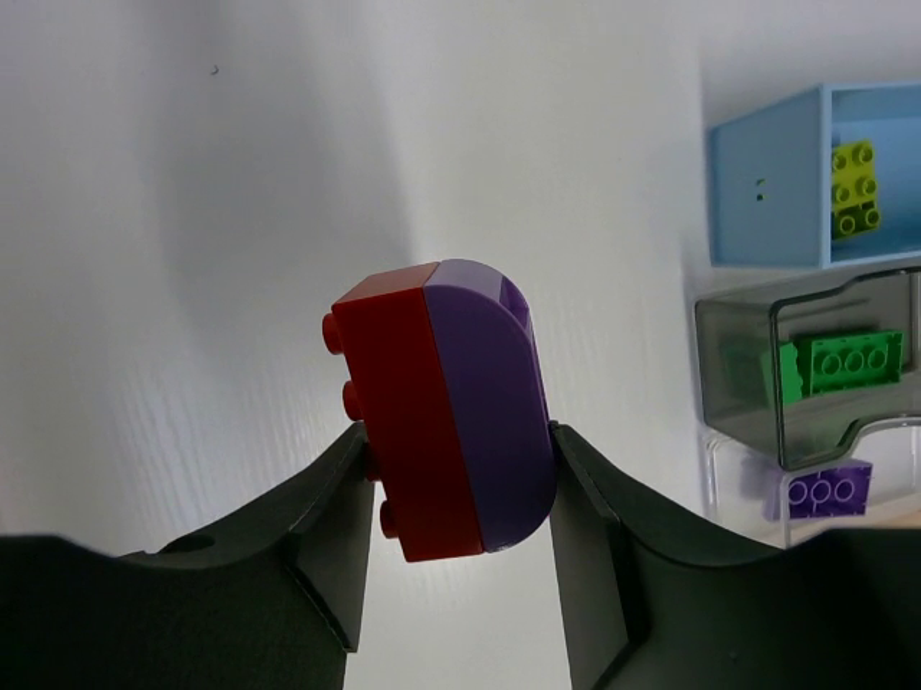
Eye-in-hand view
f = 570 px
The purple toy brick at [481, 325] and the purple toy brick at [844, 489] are 12.1 inches apart.
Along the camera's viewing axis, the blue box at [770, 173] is 10.0 inches out.
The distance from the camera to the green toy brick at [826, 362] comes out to 12.5 inches.
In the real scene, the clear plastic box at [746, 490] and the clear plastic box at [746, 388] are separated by 3.5 inches, point to point.
